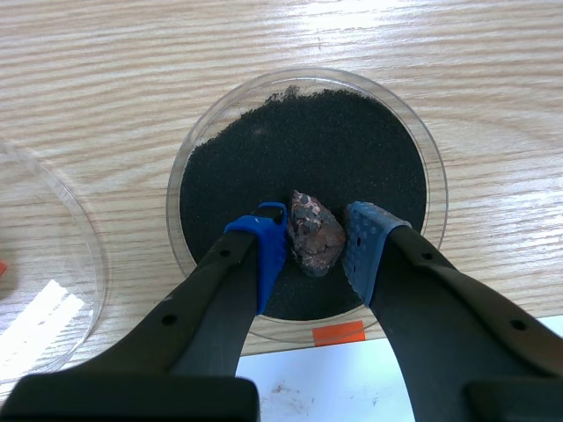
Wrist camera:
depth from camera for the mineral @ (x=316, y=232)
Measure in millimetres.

134 millimetres

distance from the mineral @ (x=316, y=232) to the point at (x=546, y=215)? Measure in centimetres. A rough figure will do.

9 centimetres

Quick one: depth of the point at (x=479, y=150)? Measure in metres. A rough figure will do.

0.12 metres

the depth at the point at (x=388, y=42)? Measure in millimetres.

113 millimetres

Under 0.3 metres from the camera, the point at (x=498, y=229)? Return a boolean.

true

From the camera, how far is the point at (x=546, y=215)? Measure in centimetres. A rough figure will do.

13 centimetres

